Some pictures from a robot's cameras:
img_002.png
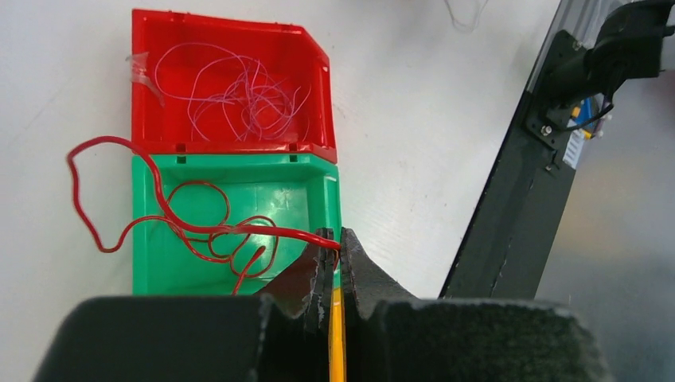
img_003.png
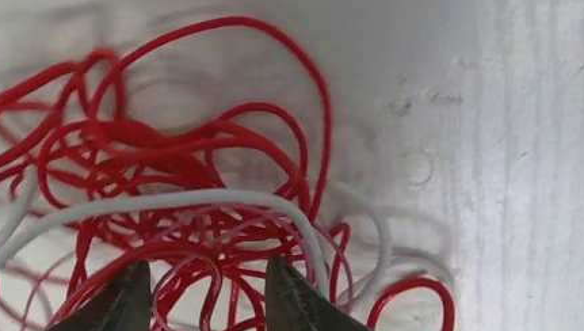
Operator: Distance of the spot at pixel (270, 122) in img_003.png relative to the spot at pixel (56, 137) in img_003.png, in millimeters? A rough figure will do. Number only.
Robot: 59
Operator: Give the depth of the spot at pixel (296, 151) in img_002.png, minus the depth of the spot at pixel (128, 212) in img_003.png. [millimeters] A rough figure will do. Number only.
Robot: 140
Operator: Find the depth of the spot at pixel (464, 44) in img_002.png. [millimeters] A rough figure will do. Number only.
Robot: 478
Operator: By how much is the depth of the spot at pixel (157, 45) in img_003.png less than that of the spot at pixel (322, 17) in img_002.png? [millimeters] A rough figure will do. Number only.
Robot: 275
